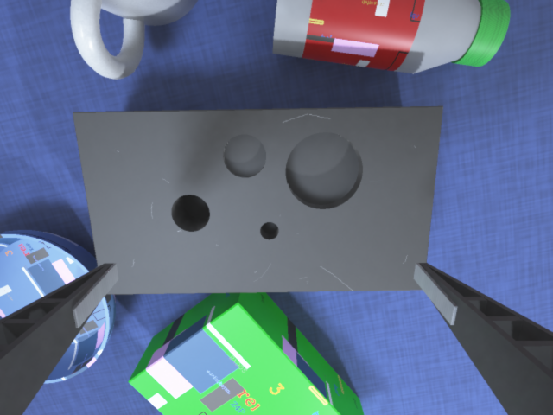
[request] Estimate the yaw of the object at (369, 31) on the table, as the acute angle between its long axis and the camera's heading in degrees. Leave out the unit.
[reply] 82
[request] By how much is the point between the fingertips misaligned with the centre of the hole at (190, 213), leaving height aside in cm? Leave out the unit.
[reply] 3.9
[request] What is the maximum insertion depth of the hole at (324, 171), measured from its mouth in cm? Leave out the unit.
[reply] 0.8
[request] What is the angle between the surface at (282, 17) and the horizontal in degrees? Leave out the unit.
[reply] 29
